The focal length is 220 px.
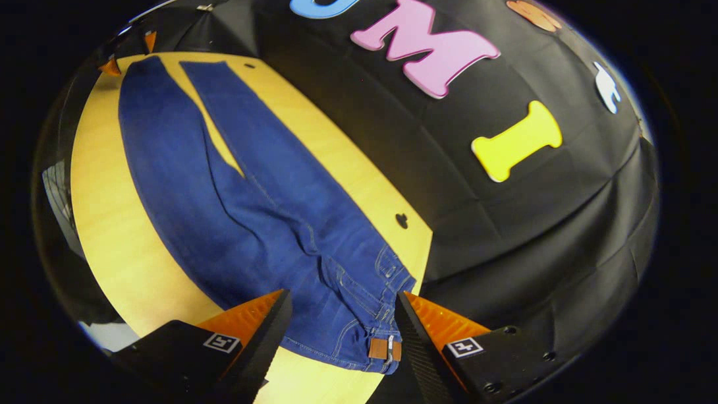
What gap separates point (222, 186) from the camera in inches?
9.21

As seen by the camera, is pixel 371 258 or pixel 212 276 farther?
pixel 371 258

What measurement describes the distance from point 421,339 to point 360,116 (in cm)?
64.7

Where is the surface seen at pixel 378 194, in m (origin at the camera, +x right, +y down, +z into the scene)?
(0.054, -0.025, 0.578)

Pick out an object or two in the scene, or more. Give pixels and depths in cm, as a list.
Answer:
- waistband (359, 350): 21.4 cm

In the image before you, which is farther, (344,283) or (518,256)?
(518,256)

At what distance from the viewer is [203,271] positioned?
16.0cm

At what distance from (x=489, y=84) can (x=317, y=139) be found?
0.525 m

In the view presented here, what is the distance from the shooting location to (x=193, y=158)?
222 mm

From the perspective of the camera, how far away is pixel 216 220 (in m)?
0.204

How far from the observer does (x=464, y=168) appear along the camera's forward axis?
1.823 ft

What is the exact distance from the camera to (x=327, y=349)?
0.189m

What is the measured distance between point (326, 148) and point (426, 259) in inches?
17.19

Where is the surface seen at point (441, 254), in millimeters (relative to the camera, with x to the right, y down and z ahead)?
(313, 222, 726)

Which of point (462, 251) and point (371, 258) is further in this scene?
point (462, 251)

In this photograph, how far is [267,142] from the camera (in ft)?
1.191

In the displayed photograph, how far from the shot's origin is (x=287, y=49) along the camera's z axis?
1.766ft

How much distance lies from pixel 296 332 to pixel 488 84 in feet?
2.359
